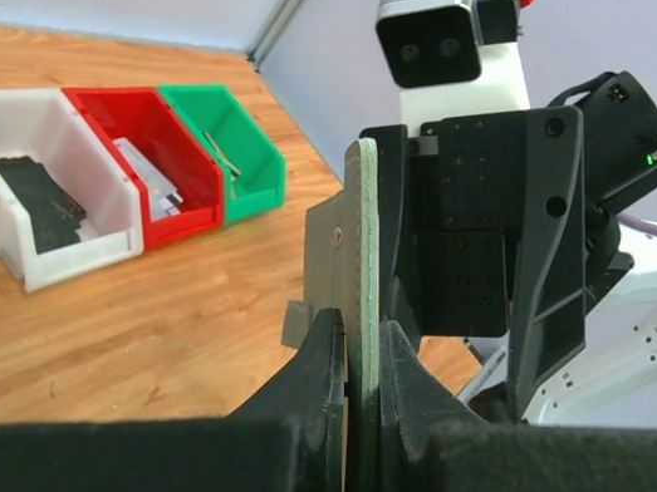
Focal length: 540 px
Compute the depth of the white bin at (x=28, y=224) in camera coordinates. Use mm. Leave out the unit.

460

I need to know if the surface at (x=21, y=411) is closer than 200 millimetres to the camera. (yes/no)

No

Estimate the depth separation of the red bin at (x=156, y=142) relative to the surface at (x=637, y=161). Use mm. Leave out the unit.

409

